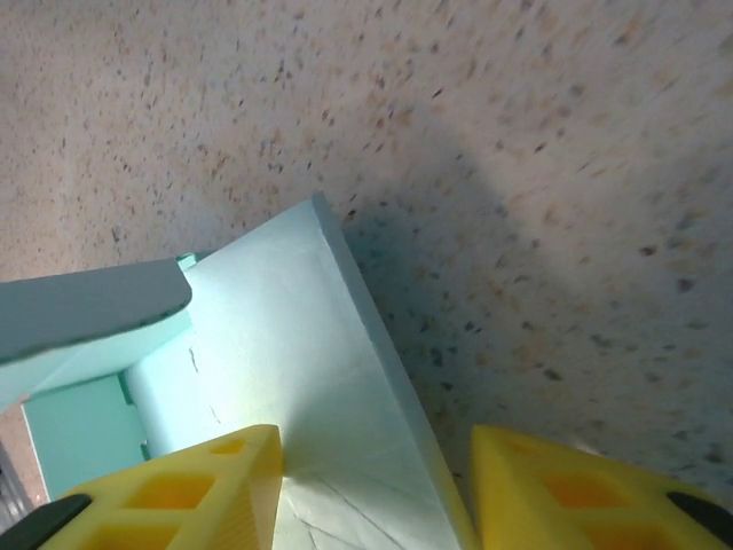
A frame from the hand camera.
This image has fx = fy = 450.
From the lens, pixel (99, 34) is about 19.0 cm away.
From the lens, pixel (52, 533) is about 5.6 cm away.
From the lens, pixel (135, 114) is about 18.2 cm away.
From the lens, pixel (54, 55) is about 21.8 cm away.
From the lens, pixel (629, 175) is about 8.4 cm away.
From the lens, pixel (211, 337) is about 11.2 cm away.
